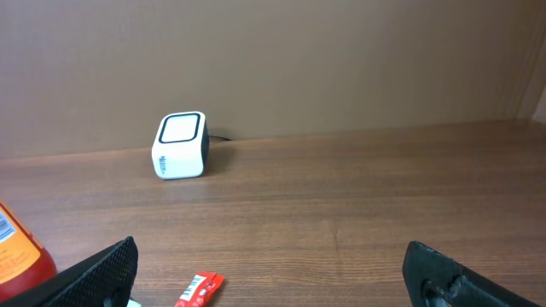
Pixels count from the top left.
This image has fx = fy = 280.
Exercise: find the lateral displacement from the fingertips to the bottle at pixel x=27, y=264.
Left by 24 cm.
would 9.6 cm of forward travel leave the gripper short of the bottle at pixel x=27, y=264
Yes.
